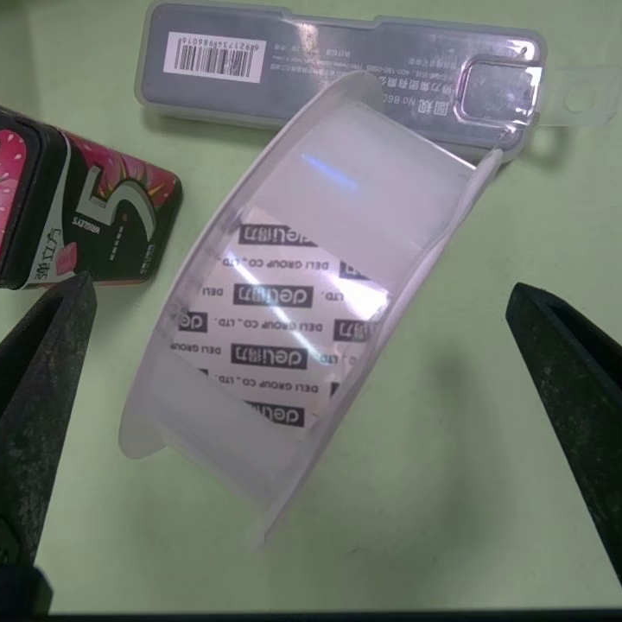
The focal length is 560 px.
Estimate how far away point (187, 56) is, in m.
0.183
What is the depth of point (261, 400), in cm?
9.9
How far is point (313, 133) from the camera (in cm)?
10.0
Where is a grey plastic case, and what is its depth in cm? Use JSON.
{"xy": [239, 61], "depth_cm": 17.8}
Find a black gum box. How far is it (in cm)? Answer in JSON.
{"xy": [20, 208], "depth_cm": 13.0}
